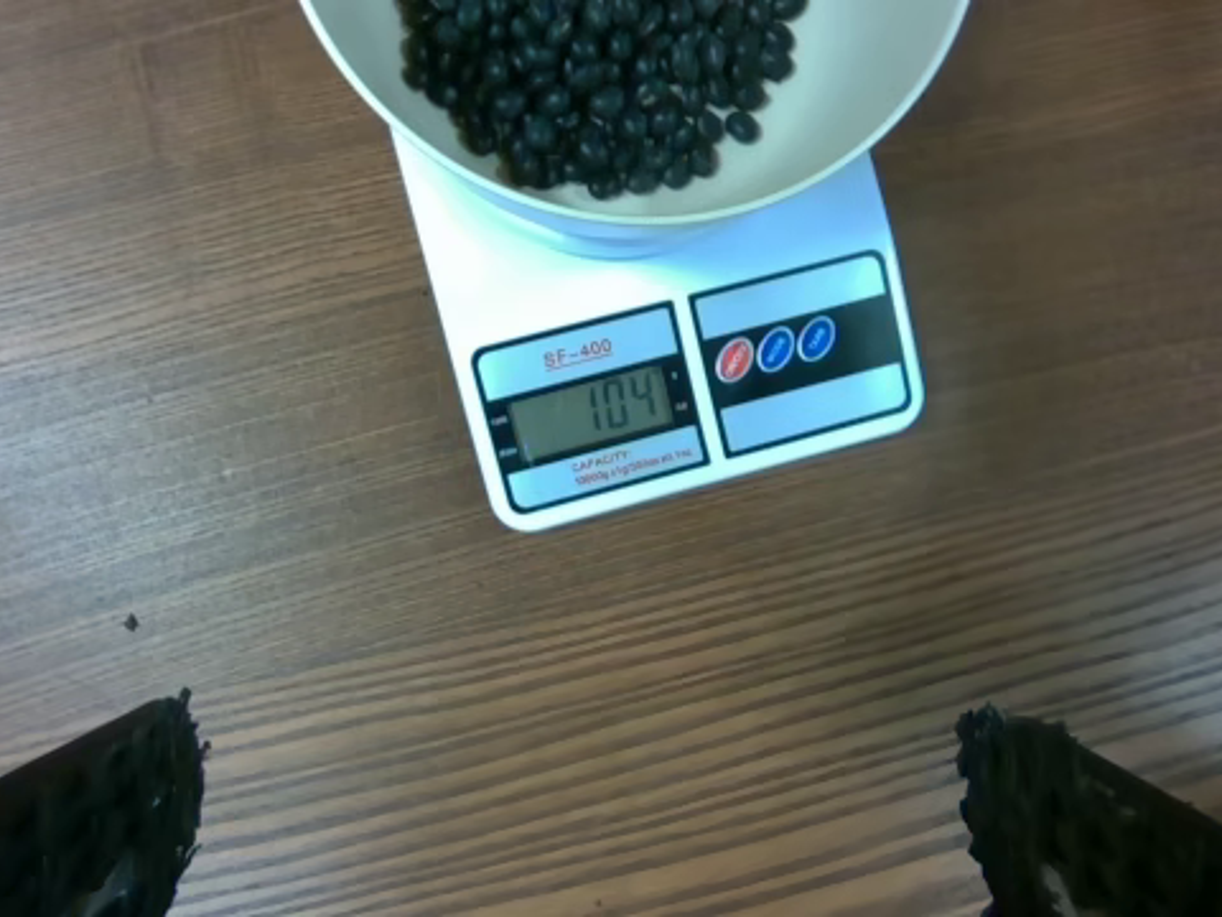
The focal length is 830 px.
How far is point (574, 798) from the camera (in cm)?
28.7
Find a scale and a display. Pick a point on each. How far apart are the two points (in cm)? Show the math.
Scale: pixel (665, 370), depth ~ 27.2 cm
Display: pixel (604, 408), depth ~ 27.1 cm
Difference across the image ~ 2.4 cm
Depth difference = 27.2 - 27.1 = 0.1 cm
Total distance = sqrt(difference across the image**2 + depth difference**2) = sqrt(2.4**2 + 0.1**2) = 2.4 cm
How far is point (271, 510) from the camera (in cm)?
27.9
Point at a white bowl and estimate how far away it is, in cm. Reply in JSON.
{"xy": [874, 42], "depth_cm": 22.2}
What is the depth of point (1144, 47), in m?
0.31
